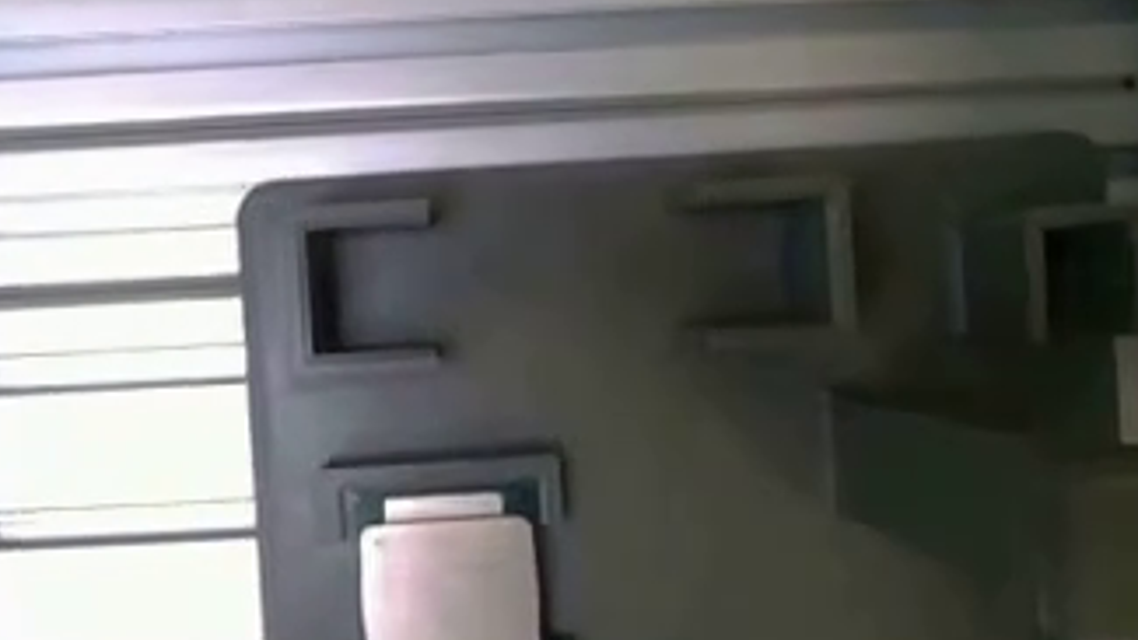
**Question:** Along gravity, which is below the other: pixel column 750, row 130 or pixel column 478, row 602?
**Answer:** pixel column 750, row 130

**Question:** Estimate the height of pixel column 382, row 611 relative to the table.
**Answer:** ~0.8 in

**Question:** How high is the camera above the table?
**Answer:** ~13.6 in

